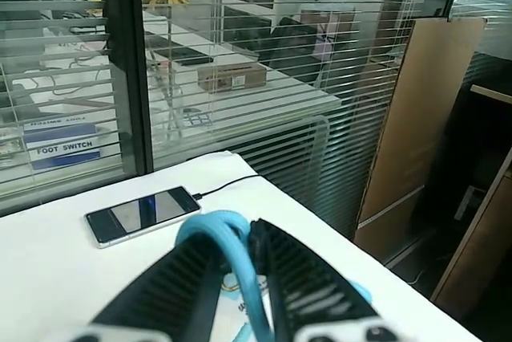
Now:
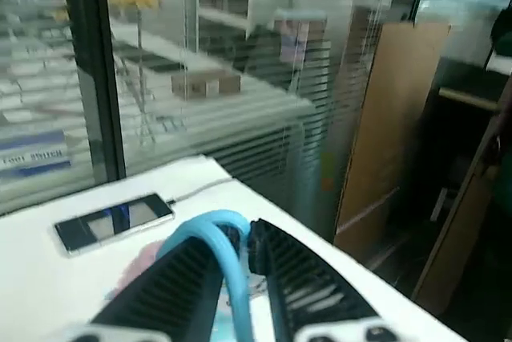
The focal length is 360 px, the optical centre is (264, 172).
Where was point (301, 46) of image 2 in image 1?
[329, 39]
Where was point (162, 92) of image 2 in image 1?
[189, 86]
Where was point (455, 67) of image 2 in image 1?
[489, 61]
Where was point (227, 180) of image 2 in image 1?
[251, 175]
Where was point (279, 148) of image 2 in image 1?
[303, 144]
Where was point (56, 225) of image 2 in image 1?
[87, 216]
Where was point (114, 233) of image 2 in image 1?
[142, 225]
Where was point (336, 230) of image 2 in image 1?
[357, 226]
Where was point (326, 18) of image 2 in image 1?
[354, 10]
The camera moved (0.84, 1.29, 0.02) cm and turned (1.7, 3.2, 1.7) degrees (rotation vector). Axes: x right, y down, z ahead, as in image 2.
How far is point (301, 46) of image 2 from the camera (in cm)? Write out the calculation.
Same point in image 1: (329, 39)
Lens distortion: small
Without the rotation = (329, 39) rotated by (-1.7, -3.2, -1.7) degrees = (304, 50)
Shift in y = 50 - 46 = 4 px, too small to triangulate
Depth by eye ≈ 85.9 cm
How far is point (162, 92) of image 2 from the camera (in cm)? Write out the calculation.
Same point in image 1: (189, 86)
Lens distortion: small
Without the rotation = (189, 86) rotated by (-1.7, -3.2, -1.7) degrees = (166, 99)
Shift in y = 99 - 92 = 7 px, too small to triangulate
Depth by eye ≈ 67.1 cm
